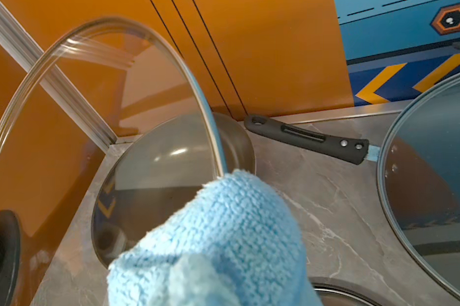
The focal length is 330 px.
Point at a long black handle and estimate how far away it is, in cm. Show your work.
Location: (349, 149)
Edges: (244, 125), (367, 153)
Span in the image = sqrt((367 - 244)^2 + (153 - 125)^2) = 126 px
True span: about 16.5 cm
Depth = focal length * true span / span in the image = 330 * 16.5 / 126 = 43.2 cm
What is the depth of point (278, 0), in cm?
49.9
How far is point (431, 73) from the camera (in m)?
0.51
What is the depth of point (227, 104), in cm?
69.8
